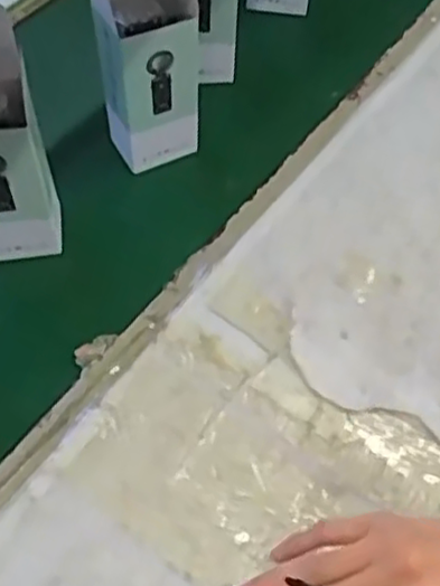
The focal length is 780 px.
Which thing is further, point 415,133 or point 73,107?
point 73,107

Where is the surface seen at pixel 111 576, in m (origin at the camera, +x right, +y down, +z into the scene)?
(-0.084, 0.219, 0.624)

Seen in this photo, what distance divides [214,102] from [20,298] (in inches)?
13.60

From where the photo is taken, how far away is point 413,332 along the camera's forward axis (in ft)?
2.48

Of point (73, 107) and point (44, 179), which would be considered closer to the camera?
point (44, 179)

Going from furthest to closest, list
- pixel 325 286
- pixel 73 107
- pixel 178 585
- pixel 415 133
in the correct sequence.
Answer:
pixel 73 107 > pixel 415 133 > pixel 325 286 > pixel 178 585

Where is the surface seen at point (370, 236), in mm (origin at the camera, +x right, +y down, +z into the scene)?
(157, -59, 809)

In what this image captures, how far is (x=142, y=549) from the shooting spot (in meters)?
0.63

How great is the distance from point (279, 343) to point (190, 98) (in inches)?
11.49

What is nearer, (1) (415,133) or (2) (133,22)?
(2) (133,22)

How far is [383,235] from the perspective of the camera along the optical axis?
80.9cm

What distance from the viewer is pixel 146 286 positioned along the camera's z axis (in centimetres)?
85.5

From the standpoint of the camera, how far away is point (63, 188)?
2.628ft

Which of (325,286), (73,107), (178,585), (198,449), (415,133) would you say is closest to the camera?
(178,585)

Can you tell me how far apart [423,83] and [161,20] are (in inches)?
14.02

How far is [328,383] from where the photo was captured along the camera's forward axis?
2.384ft

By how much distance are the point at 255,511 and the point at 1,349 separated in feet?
1.02

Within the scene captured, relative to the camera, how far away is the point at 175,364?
2.386ft

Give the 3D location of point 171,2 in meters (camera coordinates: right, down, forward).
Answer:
(-0.048, -0.286, 0.749)

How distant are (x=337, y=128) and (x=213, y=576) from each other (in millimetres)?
517

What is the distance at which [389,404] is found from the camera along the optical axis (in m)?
0.72

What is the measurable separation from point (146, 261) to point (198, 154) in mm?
158

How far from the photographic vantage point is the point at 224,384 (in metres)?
0.72
